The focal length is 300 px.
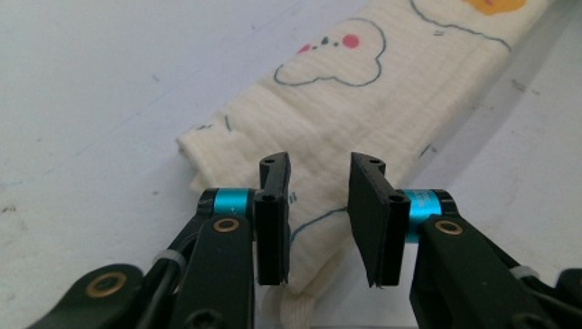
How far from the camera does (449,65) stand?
0.134 metres

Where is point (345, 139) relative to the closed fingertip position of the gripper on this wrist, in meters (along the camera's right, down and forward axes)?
(0.009, -0.016, -0.011)

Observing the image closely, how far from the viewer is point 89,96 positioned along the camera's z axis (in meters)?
0.149

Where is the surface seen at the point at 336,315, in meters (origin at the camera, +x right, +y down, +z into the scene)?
(0.017, 0.056, 0.109)

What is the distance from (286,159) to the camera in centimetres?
9.1

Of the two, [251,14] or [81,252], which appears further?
[251,14]

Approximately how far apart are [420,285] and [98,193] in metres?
0.126

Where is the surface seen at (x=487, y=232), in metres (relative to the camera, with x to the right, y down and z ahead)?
(0.085, 0.029, 0.127)

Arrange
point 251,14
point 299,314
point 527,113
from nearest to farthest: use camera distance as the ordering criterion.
point 299,314 < point 527,113 < point 251,14

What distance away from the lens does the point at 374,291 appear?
11.3 cm

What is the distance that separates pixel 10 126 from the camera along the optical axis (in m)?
0.138

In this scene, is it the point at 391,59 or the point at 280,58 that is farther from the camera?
the point at 280,58

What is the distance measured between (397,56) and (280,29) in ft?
0.257

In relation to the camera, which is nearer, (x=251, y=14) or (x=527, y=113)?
(x=527, y=113)

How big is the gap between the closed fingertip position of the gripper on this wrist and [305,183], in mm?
17

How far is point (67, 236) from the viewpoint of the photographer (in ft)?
0.382

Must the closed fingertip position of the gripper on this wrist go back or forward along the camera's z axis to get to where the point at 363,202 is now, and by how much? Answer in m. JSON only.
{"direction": "back", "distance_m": 0.032}

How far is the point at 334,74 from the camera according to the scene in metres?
0.132

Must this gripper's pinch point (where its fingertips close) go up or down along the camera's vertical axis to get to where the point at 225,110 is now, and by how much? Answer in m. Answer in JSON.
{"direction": "up", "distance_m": 0.028}

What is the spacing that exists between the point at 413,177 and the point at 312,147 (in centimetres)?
6.3

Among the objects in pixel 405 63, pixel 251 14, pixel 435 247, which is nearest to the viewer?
pixel 435 247

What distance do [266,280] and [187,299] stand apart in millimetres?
30

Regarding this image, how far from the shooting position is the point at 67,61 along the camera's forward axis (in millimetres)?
160

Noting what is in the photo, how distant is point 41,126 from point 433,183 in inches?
7.28

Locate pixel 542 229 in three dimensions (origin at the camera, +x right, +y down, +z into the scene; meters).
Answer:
(0.110, 0.028, 0.129)

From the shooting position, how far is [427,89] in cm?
12.8

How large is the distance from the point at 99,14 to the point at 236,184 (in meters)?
0.161
